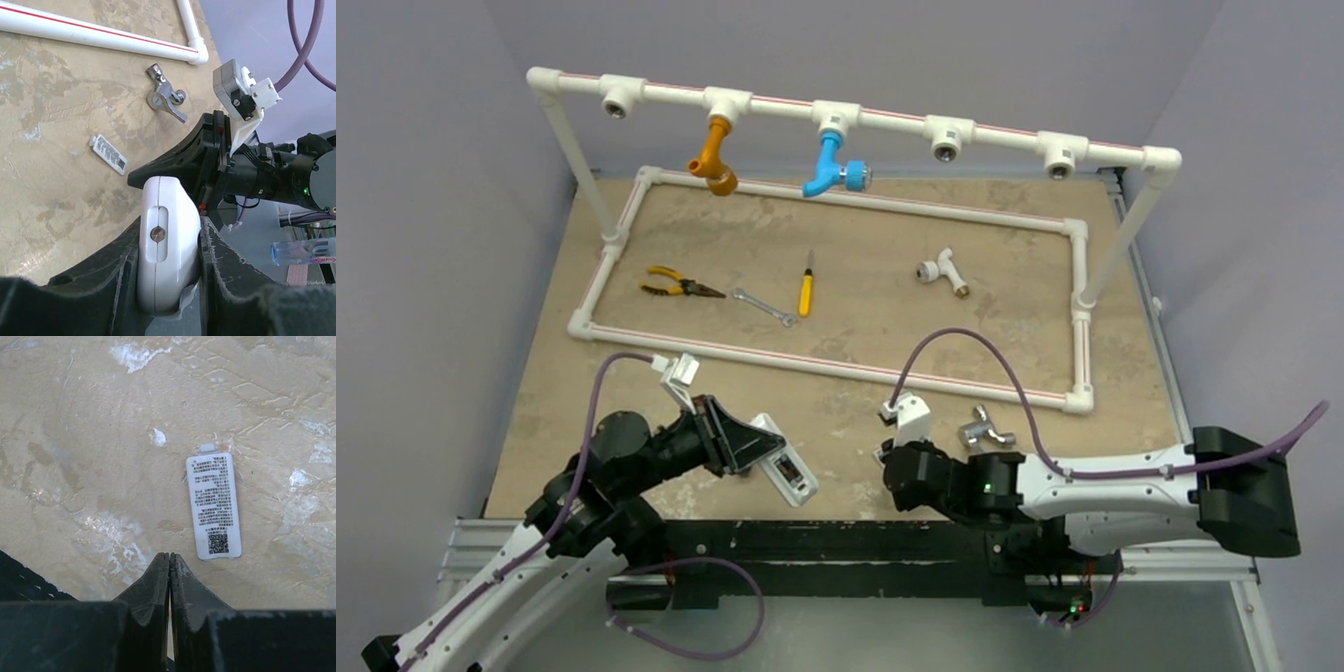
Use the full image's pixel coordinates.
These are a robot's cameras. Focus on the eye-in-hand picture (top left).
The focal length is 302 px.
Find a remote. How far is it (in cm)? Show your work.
Position in the image: (168, 259)
Edges: (165, 315), (173, 178)
Span in the image = √((173 − 165)² + (315 − 178)²) = 137 px
Physical span ≈ 4.9 cm
Distance = focal length × physical span ÷ span in the image = 302 × 4.9 ÷ 137 = 10.8 cm
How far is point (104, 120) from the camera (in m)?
0.369
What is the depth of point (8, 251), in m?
0.245
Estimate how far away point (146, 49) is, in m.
0.442
